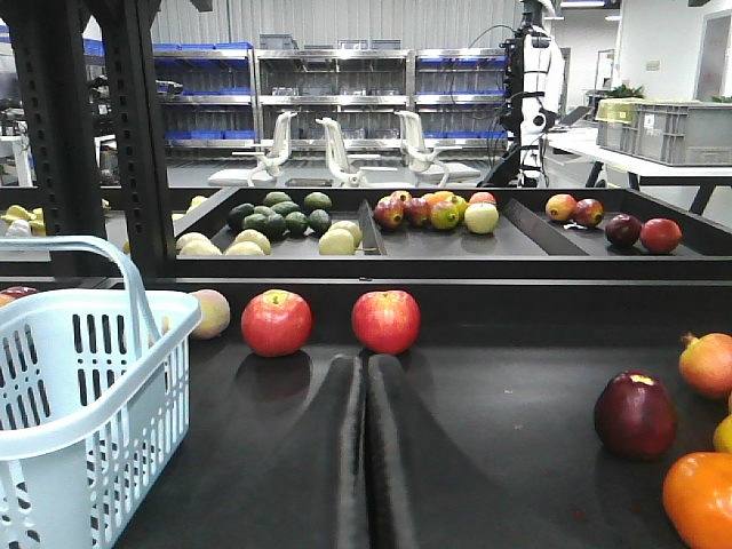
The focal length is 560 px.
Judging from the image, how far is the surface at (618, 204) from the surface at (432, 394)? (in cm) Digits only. 121.9
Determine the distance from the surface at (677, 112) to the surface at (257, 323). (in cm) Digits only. 190.5
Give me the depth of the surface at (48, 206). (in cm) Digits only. 91.6
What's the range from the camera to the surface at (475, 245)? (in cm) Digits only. 136.4
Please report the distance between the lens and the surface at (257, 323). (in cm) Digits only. 77.1
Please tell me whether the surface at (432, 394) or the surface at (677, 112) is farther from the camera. surface at (677, 112)
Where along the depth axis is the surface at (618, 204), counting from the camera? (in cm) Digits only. 167.8
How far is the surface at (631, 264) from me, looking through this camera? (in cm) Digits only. 100.1
